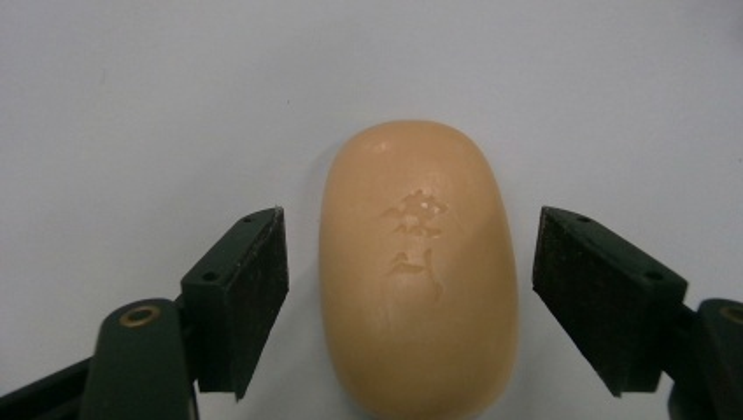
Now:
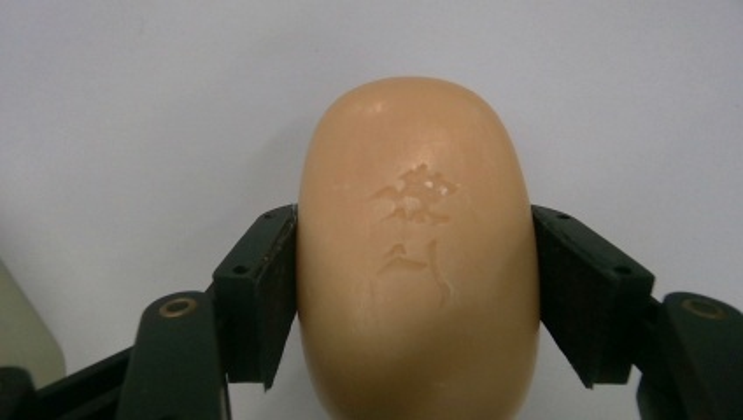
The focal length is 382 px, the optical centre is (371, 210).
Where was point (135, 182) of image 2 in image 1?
[88, 247]
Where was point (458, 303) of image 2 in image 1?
moved
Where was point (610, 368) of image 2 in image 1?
on the gripper
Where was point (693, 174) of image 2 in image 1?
[698, 237]
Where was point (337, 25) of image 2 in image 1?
[314, 75]
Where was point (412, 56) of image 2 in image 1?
[394, 108]
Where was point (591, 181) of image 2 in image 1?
hidden
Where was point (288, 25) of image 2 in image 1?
[262, 74]
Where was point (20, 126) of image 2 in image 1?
out of view
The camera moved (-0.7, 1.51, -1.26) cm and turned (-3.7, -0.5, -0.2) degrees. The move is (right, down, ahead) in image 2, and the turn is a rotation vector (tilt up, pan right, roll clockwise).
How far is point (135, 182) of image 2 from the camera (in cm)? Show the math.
Match in image 1: (88, 247)
Lens distortion: small
Without the rotation = (88, 247) rotated by (3.7, 0.5, 0.2) degrees = (94, 221)
Shift in x = 94 - 135 = -41 px
Pixels from centre = 94 - 371 = -277 px
Depth = (focal length * move right - pixels from centre * move ahead) / shift = (382 * (-0.7) - (-277) * (-1.26)) / (-41) = (-267.4 - 349.02) / (-41) = -616.42 / (-41) = 15.0 cm
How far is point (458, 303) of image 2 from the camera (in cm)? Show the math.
Match in image 1: it moved, so can't triangulate
Estimated depth ≈ 7.3 cm
